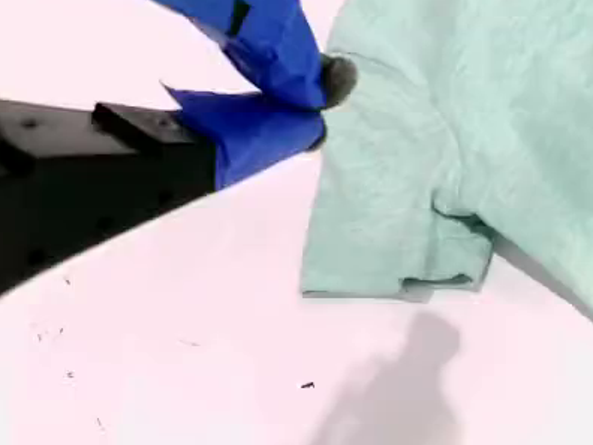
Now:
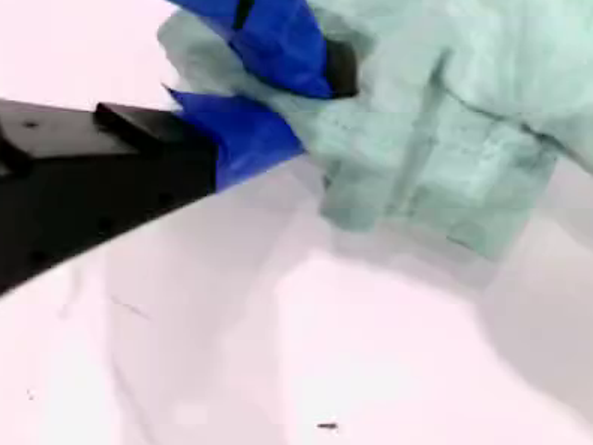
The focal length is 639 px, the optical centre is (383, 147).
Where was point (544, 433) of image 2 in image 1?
[406, 344]
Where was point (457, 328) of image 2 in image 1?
[369, 301]
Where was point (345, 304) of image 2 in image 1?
[315, 303]
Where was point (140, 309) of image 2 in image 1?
[190, 337]
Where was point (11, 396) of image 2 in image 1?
[78, 428]
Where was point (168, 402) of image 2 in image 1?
[201, 394]
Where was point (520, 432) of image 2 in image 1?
[395, 346]
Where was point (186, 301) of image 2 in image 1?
[222, 325]
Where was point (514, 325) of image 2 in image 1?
[394, 293]
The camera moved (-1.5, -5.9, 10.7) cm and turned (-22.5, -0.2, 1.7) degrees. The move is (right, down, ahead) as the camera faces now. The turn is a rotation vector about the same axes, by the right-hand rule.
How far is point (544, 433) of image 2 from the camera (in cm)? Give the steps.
In image 1: (406, 344)
Lens distortion: too large to triangulate
Estimated depth ≈ 9.3 cm
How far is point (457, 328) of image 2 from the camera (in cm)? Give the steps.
In image 1: (369, 301)
Lens distortion: too large to triangulate
Estimated depth ≈ 10.1 cm
